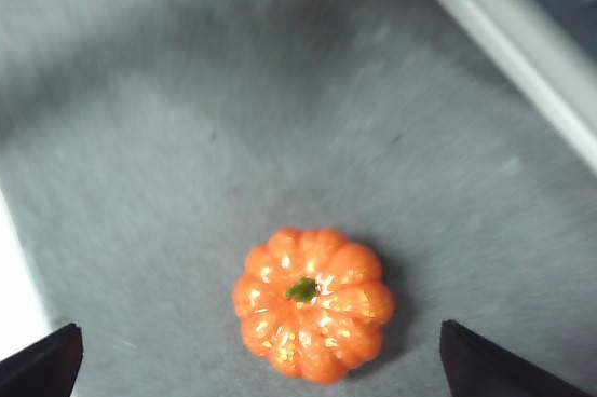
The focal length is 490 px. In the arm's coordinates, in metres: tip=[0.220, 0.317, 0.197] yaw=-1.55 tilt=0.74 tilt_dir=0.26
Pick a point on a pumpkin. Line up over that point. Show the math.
Pumpkin: pixel (313, 303)
Where the gripper would land: (314, 367)
Error right in the image ≈ 0.002 m
Error up in the image ≈ 0.030 m
Image right, in the arm's axes = (cos(yaw), sin(yaw)) = (cos(-1.55), sin(-1.55)) = (0.021, -1.000)
Image up, in the arm's axes = (-sin(yaw), cos(yaw)) = (1.000, 0.021)
Move = error right × image right + error up × image up = 0.002 × (0.021, -1.000) + 0.030 × (1.000, 0.021) = (0.030, -0.001) m
Goal = tip + move = (0.220, 0.317) + (0.030, -0.001) = (0.250, 0.316) m
Distance to move = √(0.030² + (-0.001)²) = 0.030 m
Lined up before the move (within 0.02 m)? 0.030 ≥ 0.02, so no
